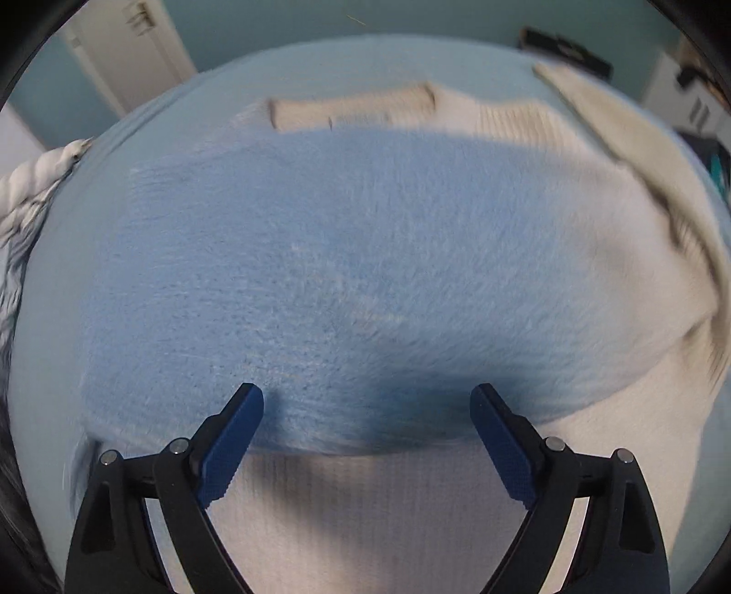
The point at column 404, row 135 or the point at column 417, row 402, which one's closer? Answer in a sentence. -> The point at column 417, row 402 sits closer.
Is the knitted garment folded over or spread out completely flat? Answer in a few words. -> Folded over
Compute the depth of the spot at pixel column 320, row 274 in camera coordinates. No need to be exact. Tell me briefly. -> Roughly 0.14 m.
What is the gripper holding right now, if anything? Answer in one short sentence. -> The gripper doesn't appear to be holding anything.
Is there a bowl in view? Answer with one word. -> No
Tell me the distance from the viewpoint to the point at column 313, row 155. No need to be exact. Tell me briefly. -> Estimated at 0.17 m.
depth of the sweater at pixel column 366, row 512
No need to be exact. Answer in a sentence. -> It's about 0.10 m away.
